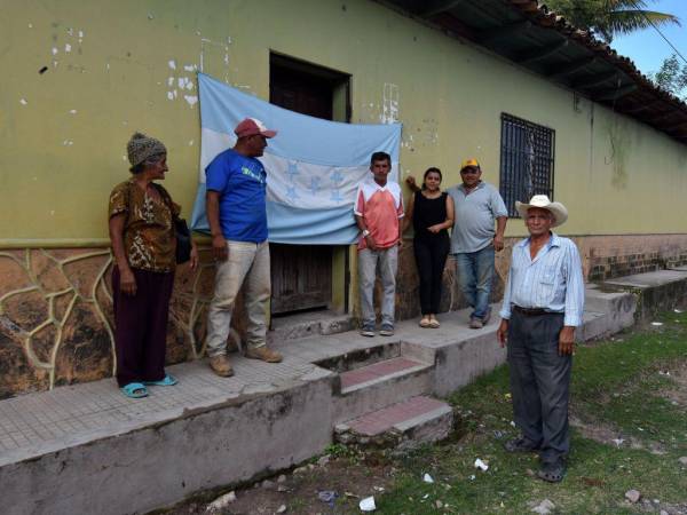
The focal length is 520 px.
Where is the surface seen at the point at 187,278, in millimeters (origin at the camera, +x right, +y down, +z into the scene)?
(-1189, 161, 3975)

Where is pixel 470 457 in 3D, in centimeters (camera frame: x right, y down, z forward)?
(89, 141, 369)

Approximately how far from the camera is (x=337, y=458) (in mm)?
3609

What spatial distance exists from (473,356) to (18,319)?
3.79 metres

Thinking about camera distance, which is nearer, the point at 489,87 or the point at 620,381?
the point at 620,381

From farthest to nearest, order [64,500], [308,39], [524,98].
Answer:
[524,98]
[308,39]
[64,500]

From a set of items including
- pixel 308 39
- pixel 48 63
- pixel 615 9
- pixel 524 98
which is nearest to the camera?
pixel 48 63

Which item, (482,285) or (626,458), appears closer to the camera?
(626,458)

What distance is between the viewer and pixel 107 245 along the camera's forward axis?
3.51 meters

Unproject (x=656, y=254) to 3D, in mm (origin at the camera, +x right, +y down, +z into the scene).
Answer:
(7317, -67, 12211)

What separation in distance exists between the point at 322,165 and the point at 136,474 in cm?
300

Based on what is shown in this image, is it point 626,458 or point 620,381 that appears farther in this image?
point 620,381

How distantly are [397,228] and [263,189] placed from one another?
5.55 ft

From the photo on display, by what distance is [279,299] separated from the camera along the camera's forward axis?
502 centimetres

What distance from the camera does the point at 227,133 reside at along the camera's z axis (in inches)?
161

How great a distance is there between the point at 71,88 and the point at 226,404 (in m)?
2.23

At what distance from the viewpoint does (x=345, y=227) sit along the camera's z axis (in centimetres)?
509

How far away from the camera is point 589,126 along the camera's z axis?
9.07m

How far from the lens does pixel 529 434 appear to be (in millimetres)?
3701

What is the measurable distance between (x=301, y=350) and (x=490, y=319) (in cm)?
255

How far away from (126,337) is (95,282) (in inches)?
21.0

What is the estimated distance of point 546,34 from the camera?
6.63m

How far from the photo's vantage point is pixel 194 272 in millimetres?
4012
